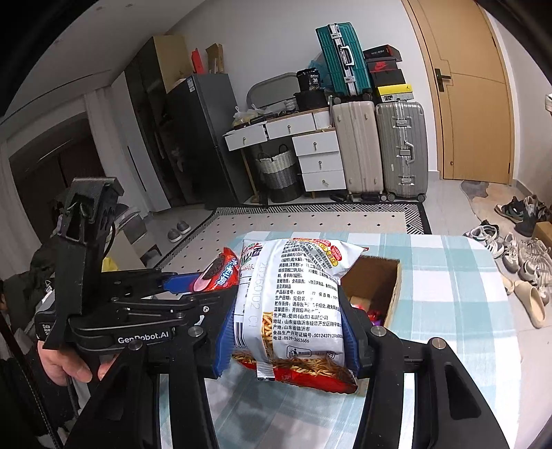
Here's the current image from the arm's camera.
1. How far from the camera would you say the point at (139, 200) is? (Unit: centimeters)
Approximately 260.6 centimeters.
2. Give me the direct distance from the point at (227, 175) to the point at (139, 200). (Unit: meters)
Approximately 1.826 meters.
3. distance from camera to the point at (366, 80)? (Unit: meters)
Approximately 1.072 meters.
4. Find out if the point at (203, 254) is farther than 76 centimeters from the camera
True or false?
True.
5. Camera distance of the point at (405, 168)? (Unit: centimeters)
Approximately 125.2 centimeters.
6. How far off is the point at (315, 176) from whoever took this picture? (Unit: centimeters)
Approximately 163.2 centimeters.
